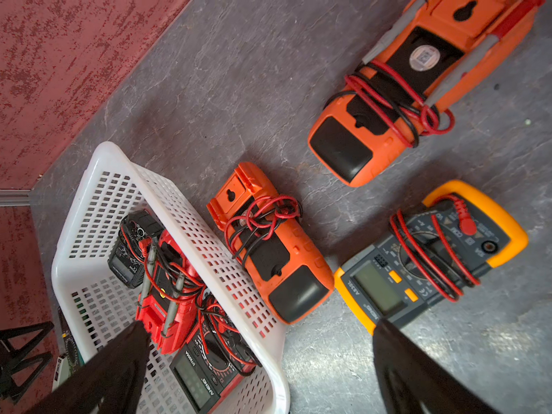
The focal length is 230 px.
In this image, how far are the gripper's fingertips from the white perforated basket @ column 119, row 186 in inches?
roughly 12.9 inches

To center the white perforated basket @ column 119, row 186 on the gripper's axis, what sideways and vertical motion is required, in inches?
Left 8.1 inches; down 1.7 inches.

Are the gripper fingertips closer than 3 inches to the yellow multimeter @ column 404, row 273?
No.

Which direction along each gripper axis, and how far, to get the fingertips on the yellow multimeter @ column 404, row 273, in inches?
Right 5.0 inches; down 2.1 inches; forward 3.7 inches.

